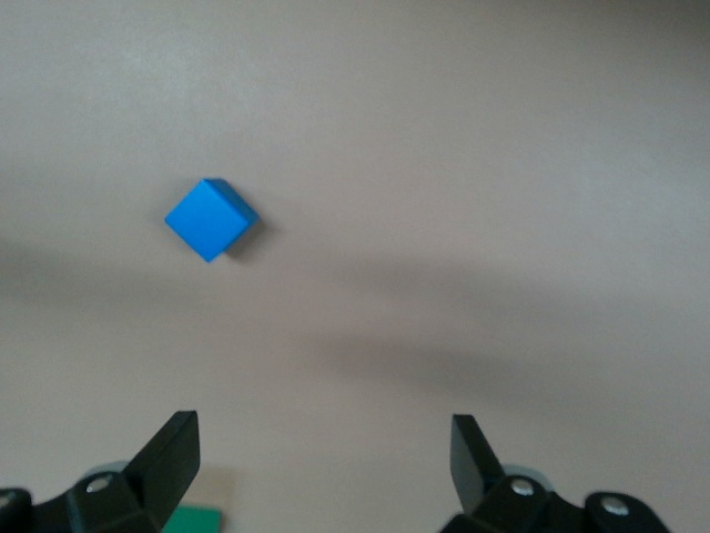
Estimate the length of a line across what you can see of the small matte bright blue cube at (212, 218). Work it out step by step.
Physical span ≈ 5.1 cm
Opposite edges: (188, 194), (235, 240)
Span in the image = √((235 − 188)² + (240 − 194)²) = 66 px
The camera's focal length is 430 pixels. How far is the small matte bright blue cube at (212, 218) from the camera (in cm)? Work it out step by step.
Depth = focal length × physical span ÷ span in the image = 430 × 5.1 ÷ 66 = 33.2 cm
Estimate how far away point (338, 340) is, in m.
0.423
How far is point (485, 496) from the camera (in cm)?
10.8
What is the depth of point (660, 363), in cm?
44.1
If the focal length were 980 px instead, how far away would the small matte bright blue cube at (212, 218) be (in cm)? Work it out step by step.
Depth = focal length × physical span ÷ span in the image = 980 × 5.1 ÷ 66 = 75.7 cm
